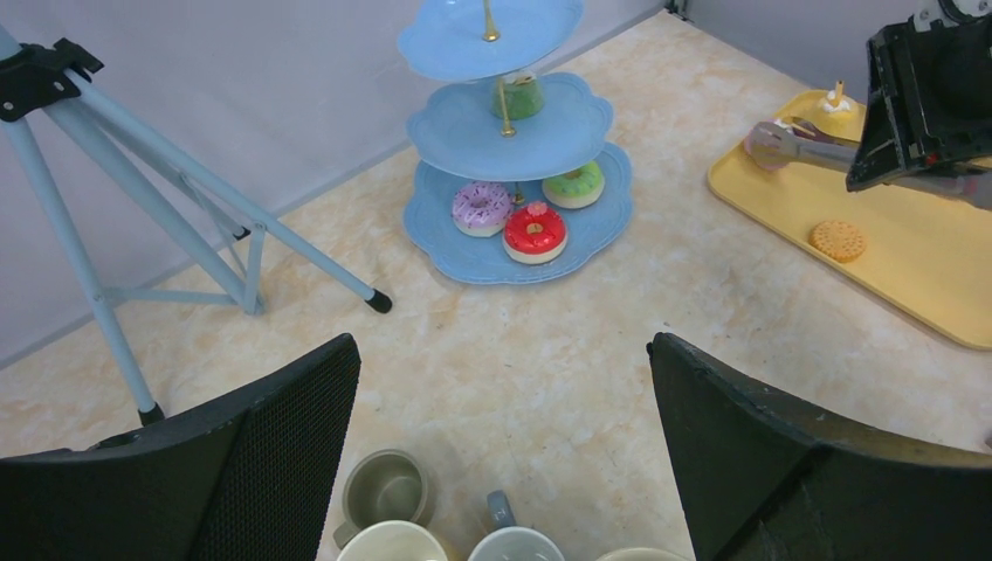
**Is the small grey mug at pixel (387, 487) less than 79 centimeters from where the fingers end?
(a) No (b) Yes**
b

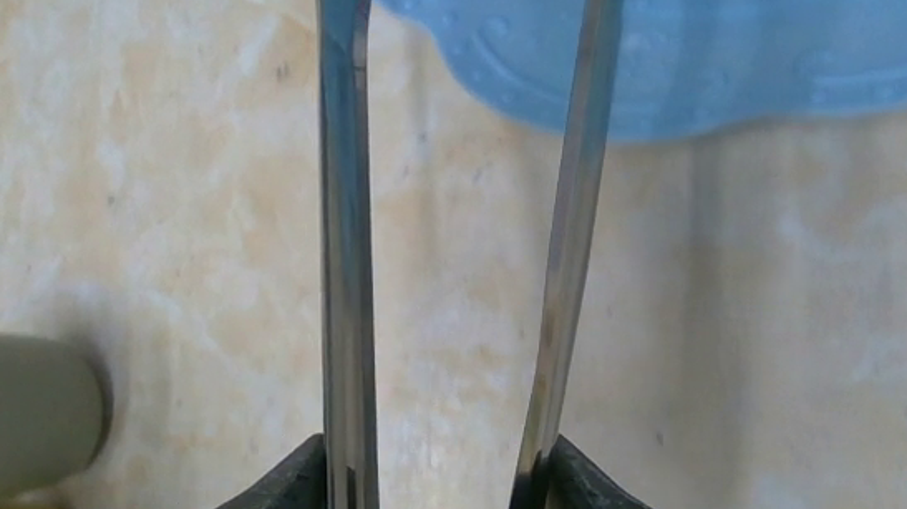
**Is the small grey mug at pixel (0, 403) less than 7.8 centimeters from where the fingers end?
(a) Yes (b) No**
b

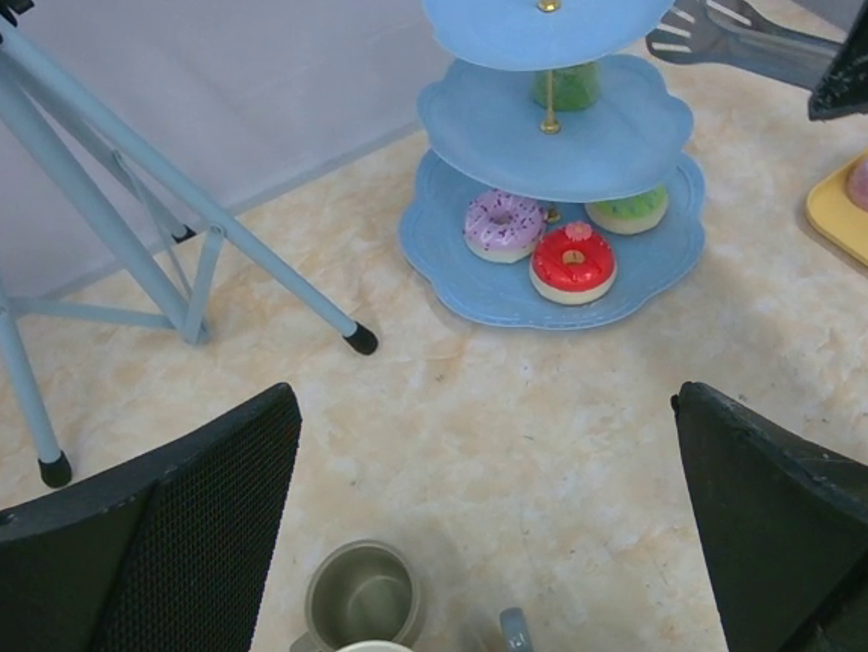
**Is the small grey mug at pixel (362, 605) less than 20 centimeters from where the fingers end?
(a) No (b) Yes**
a

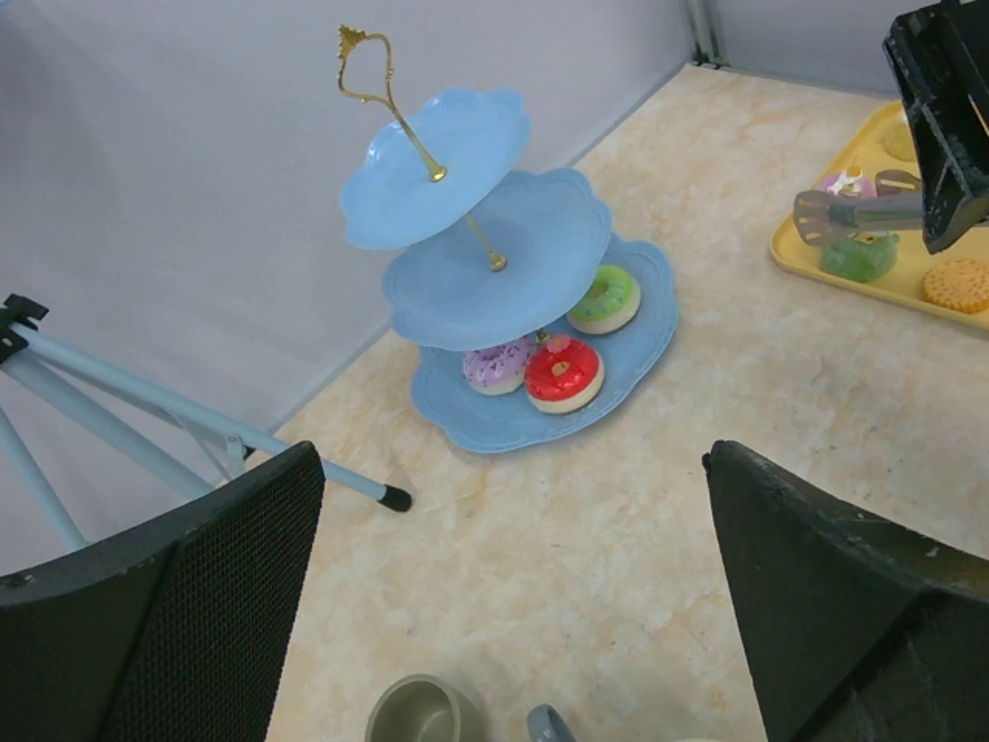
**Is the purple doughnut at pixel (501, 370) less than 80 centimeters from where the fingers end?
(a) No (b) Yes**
b

